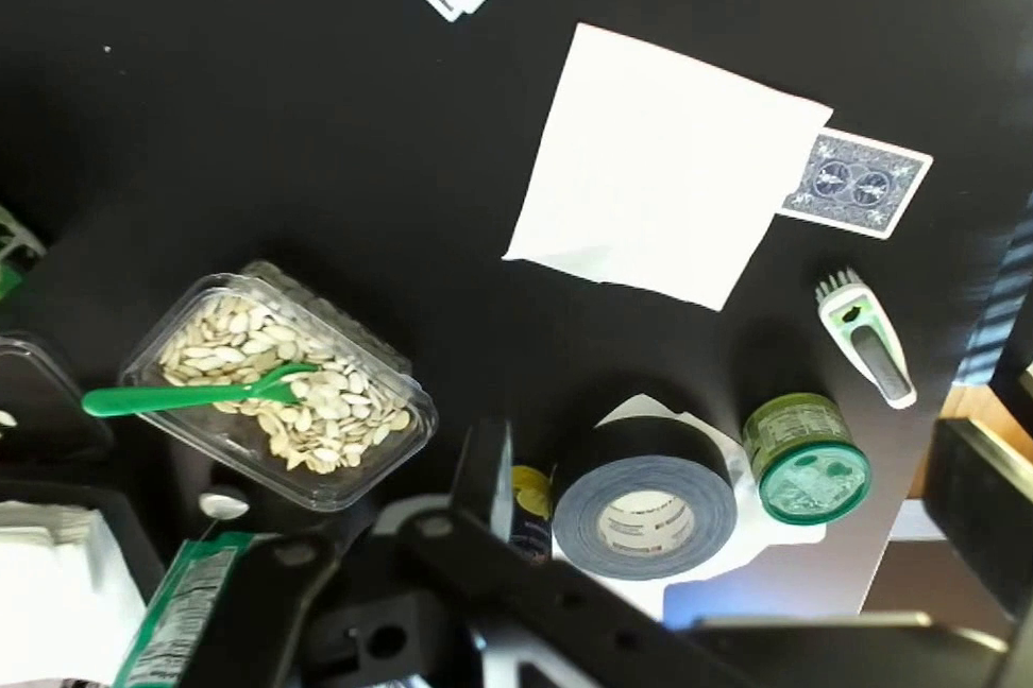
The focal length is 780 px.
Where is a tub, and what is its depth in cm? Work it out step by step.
Position in the image: (229, 429)
Edge pixels: (165, 314), (395, 467)
Span in the image = sqrt((395 - 165)^2 + (467 - 314)^2) = 276 px
Physical span: about 18.0 cm
Depth = focal length * physical span / span in the image = 780 * 18.0 / 276 = 50.9 cm
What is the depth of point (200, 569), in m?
0.660
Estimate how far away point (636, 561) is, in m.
0.669
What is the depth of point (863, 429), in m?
0.642
